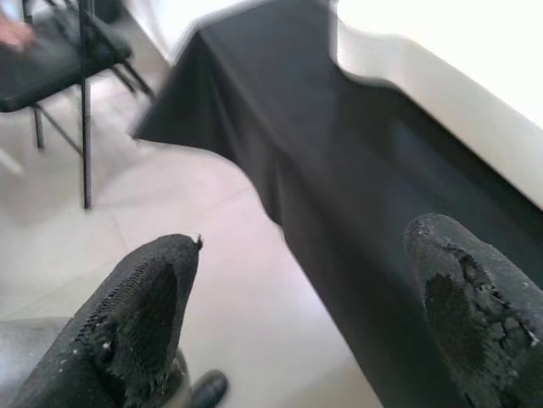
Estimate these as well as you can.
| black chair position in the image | [52, 59] |
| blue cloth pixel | No blue cloth visible |
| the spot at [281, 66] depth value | 29.9 cm |
